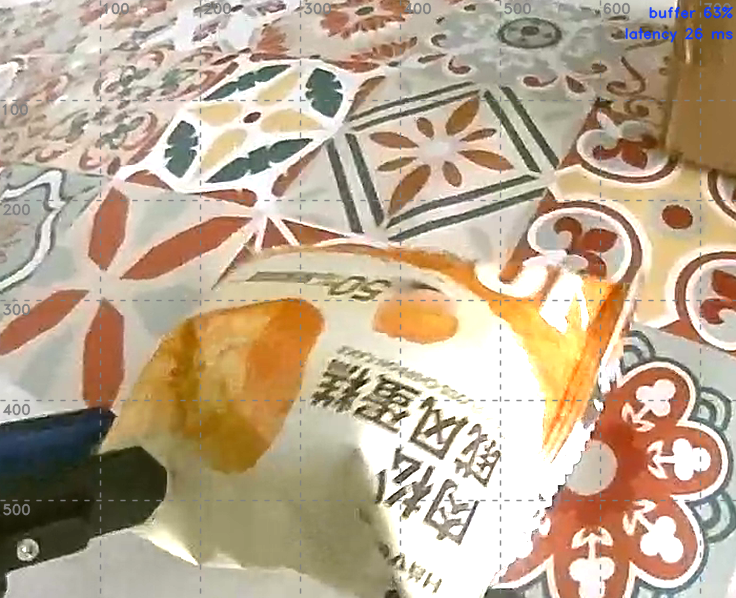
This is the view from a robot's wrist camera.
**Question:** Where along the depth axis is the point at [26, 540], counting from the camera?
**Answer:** around 101 millimetres

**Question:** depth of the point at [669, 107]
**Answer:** around 199 millimetres

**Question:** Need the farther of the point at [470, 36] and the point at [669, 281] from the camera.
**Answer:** the point at [470, 36]

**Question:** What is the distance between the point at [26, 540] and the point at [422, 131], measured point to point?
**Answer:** around 200 millimetres

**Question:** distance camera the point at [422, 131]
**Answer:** around 249 millimetres

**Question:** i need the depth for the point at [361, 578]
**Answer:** around 106 millimetres

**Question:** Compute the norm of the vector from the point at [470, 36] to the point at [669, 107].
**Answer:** around 122 millimetres

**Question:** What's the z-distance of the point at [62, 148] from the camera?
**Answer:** around 307 millimetres

